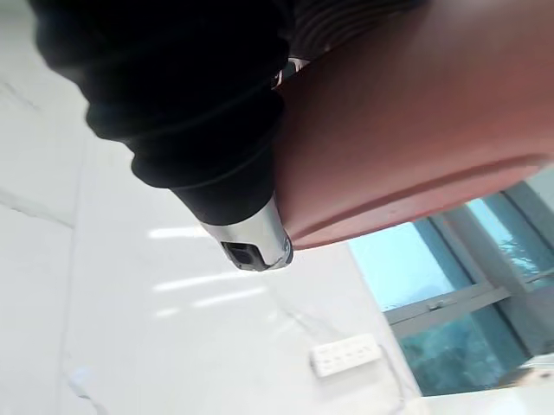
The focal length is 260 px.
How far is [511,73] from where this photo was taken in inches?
2.65

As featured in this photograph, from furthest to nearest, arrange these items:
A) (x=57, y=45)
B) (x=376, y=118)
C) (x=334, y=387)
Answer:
(x=334, y=387), (x=376, y=118), (x=57, y=45)

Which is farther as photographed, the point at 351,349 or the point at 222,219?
the point at 351,349

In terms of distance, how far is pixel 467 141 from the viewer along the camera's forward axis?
0.205 feet

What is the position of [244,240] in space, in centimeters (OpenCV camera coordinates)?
(-0.8, 0.7, 8.0)

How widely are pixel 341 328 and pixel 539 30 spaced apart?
26.91 inches

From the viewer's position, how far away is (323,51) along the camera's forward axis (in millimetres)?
63

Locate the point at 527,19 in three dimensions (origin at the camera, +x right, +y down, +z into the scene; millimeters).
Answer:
(64, -49, 62)

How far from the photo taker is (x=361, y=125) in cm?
6.4

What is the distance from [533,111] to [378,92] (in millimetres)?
33

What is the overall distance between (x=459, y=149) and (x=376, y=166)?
19 millimetres

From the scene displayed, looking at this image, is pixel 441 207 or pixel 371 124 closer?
pixel 371 124

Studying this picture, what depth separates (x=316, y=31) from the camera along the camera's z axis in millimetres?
56

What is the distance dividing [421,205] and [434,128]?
0.035m

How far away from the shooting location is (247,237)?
0.078 meters

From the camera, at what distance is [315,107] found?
66 mm

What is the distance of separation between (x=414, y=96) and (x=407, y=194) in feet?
0.094

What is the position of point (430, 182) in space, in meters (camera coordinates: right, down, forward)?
(0.044, -0.010, 0.072)

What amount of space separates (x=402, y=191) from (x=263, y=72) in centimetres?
5.0

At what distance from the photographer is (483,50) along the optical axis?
0.066 metres

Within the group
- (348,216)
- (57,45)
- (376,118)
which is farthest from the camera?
(348,216)

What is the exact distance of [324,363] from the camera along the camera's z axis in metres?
0.593

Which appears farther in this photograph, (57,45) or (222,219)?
(222,219)
